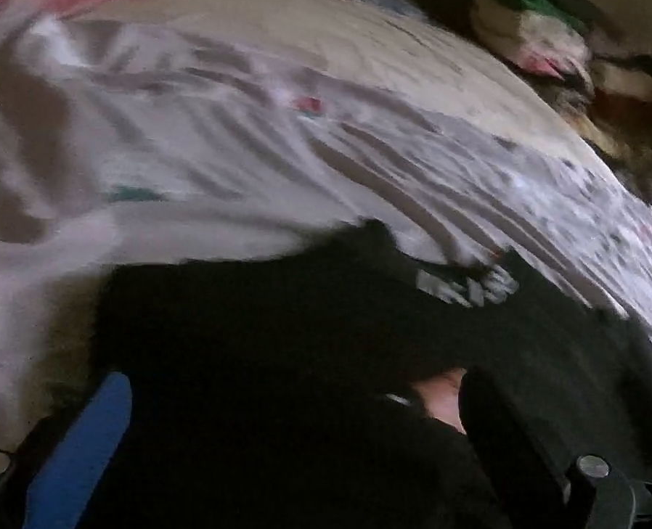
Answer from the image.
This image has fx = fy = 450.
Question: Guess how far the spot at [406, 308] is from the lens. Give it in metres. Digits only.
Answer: 0.253

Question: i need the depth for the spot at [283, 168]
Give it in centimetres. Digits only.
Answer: 33.9

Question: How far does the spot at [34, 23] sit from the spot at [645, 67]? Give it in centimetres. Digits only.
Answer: 211.4

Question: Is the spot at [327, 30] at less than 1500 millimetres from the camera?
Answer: yep

